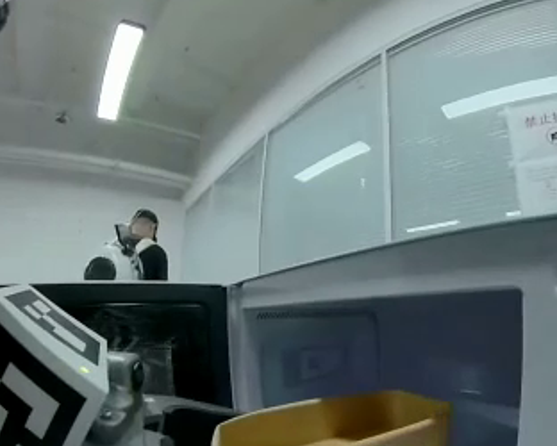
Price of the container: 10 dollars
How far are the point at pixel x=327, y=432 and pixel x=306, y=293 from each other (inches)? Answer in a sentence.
Pixel x=306, y=293 lies at a distance from the point at pixel x=327, y=432 of about 5.1 inches.
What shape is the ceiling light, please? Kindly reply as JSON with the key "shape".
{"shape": "long rectangle"}
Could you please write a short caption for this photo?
A robot's-eye view of an open microwave in a room with frosted glass panels.
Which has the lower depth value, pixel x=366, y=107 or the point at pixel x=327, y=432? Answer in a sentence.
Of pixel x=366, y=107 and the point at pixel x=327, y=432, the lower depth value goes to the point at pixel x=327, y=432.
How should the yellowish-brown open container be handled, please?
Keep it upright and grip gently.
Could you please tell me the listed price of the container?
The listed price of the container is 10 dollars.
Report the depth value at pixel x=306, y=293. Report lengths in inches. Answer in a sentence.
Along the camera's viewing axis, pixel x=306, y=293 is 8.3 inches out.
